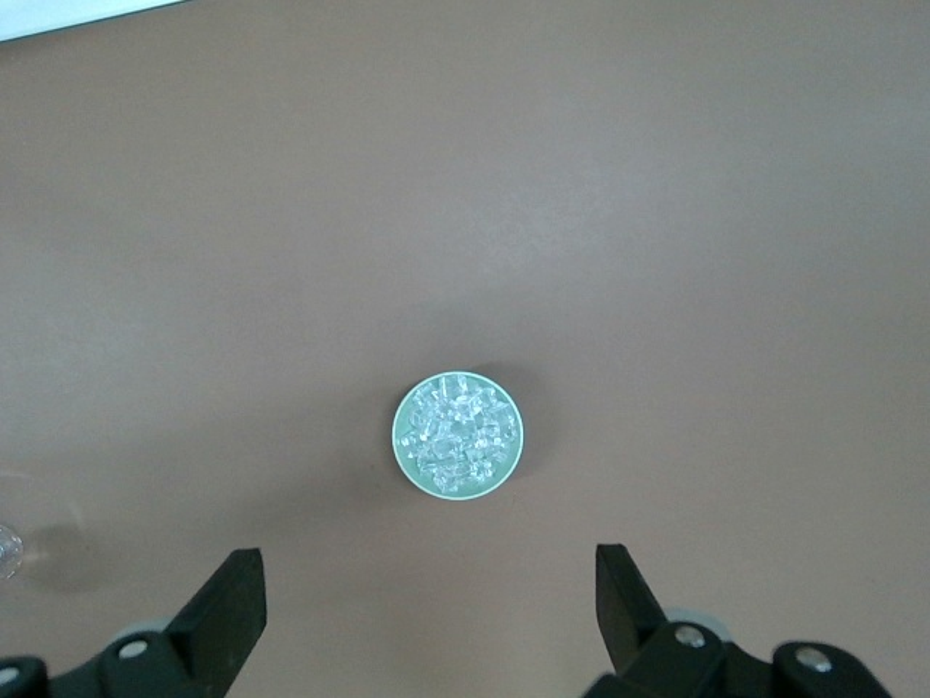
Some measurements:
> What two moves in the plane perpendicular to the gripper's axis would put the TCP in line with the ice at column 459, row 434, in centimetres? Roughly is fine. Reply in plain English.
To line the gripper up with the ice at column 459, row 434 in its own frame, it should move 1cm to the right and 8cm down.
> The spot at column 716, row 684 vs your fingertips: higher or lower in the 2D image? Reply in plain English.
In the 2D image, the spot at column 716, row 684 appears lower than the fingertips.
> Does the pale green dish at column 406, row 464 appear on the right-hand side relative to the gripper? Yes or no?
No
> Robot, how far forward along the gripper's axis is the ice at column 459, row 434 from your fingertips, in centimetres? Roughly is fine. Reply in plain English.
To be level with the ice at column 459, row 434, the gripper must still advance 42cm.
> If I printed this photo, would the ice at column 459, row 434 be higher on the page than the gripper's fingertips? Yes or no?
Yes.
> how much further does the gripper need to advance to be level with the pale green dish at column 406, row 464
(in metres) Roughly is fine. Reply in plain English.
In the pointing direction, the distance still to close between the jaws and the pale green dish at column 406, row 464 is 0.41m.
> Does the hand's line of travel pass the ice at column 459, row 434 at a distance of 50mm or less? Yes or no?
No
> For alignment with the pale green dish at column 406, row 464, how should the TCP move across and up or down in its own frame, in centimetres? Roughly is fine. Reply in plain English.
The alignment correction needed for the pale green dish at column 406, row 464 in the gripper frame is 5cm to the left and 11cm down.
